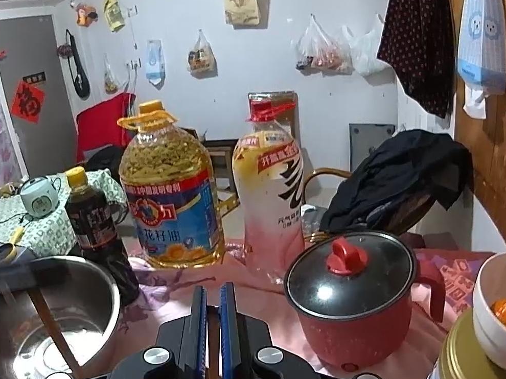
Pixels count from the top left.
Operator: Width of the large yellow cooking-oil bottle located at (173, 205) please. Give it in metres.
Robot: 0.154 metres
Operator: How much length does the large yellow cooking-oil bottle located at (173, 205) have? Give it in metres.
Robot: 0.296 metres
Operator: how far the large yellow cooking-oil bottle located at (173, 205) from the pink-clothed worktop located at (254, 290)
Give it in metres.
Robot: 0.203 metres
